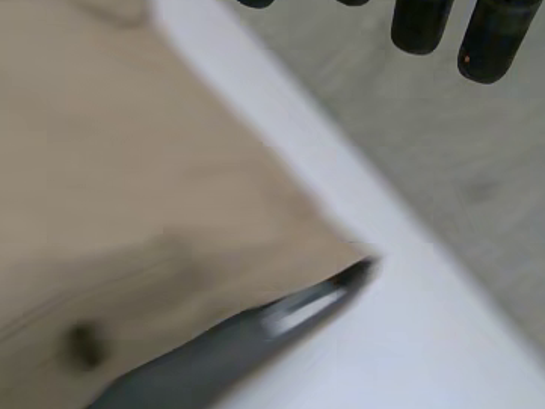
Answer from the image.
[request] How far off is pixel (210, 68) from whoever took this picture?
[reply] Roughly 565 millimeters.
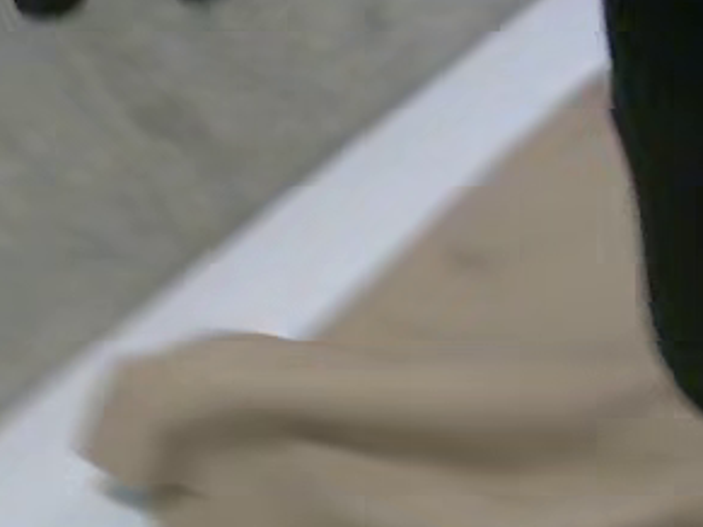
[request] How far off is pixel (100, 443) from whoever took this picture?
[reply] Roughly 447 millimeters.
